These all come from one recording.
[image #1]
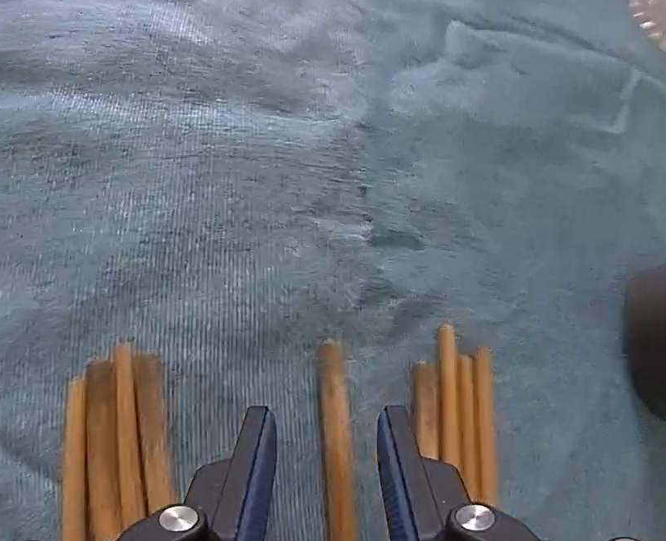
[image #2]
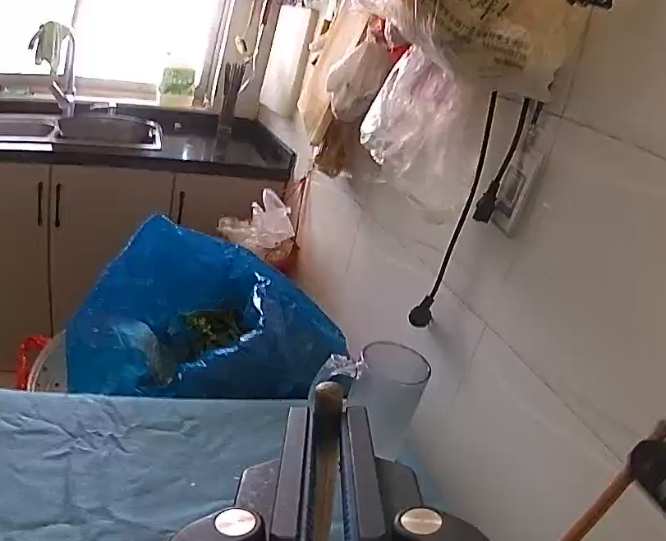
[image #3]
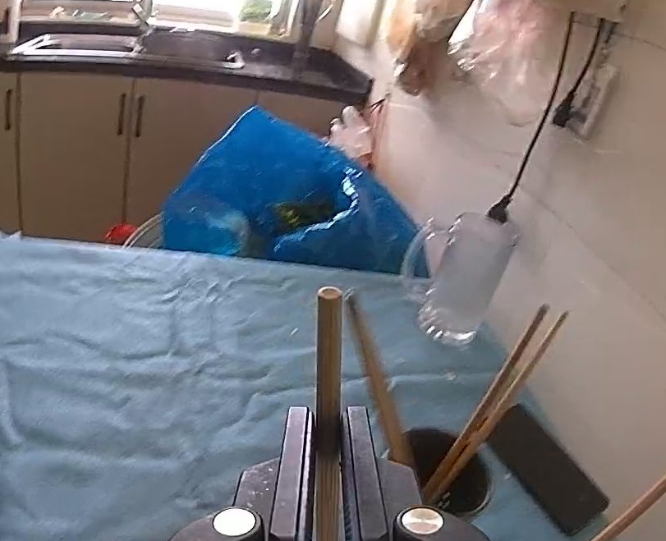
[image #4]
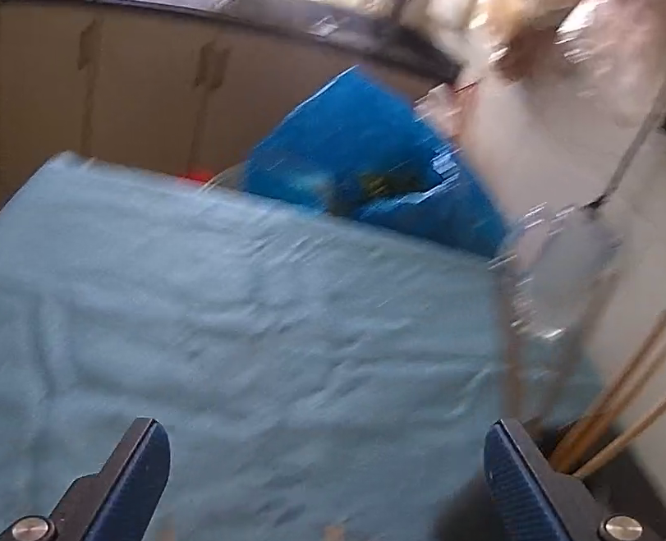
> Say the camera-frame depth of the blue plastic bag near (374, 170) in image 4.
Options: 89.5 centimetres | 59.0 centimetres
89.5 centimetres
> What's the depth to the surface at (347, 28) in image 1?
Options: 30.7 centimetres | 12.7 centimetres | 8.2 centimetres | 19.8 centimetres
19.8 centimetres
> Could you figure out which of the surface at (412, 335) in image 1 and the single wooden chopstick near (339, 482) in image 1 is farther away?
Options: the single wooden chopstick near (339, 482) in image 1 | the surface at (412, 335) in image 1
the surface at (412, 335) in image 1
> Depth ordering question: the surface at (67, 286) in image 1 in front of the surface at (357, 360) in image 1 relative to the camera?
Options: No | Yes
Yes
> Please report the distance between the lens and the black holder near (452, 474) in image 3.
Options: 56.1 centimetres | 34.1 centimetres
34.1 centimetres
